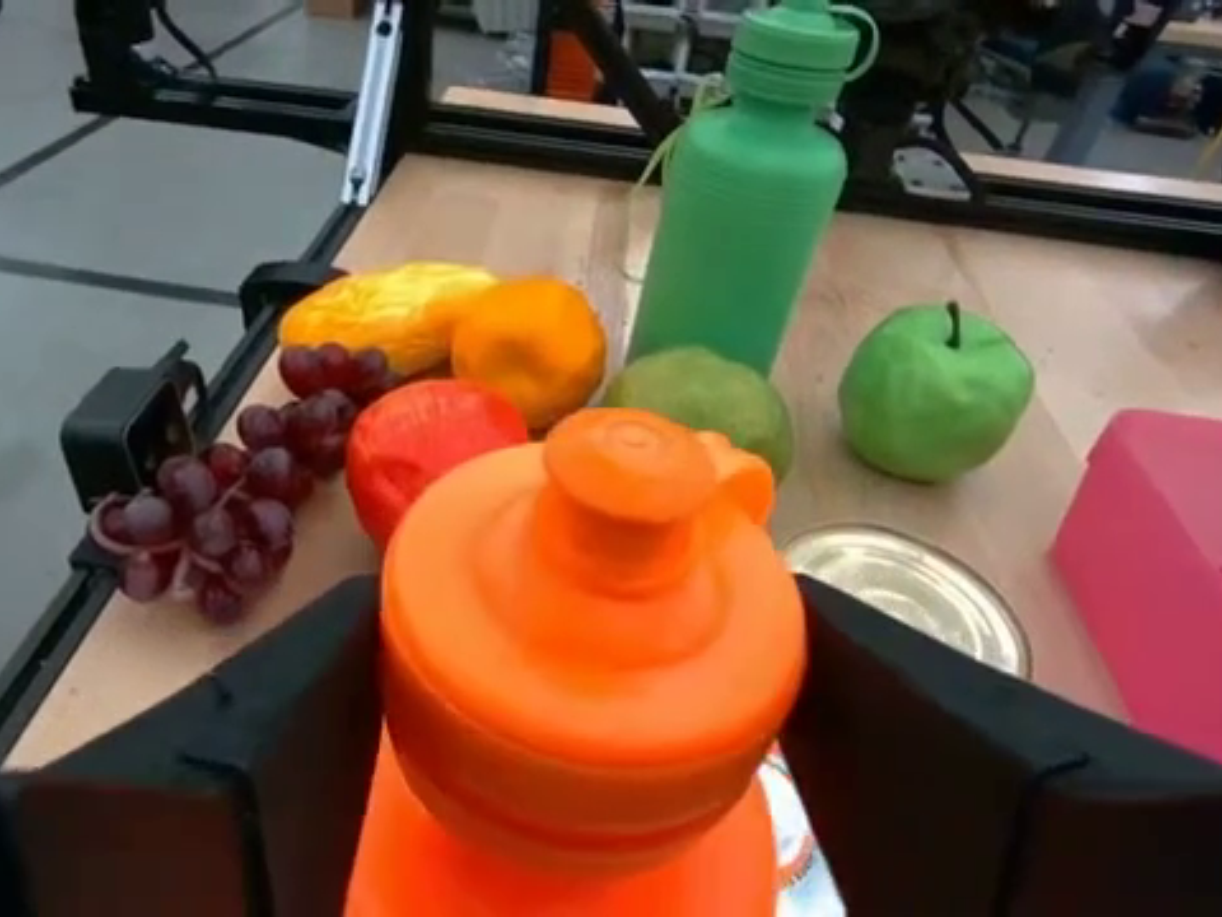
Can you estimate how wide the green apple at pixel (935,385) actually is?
0.074 m
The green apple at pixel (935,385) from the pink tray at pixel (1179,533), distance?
0.101 m
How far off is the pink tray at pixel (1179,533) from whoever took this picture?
0.286 m
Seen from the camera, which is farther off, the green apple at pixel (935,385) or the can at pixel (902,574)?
the green apple
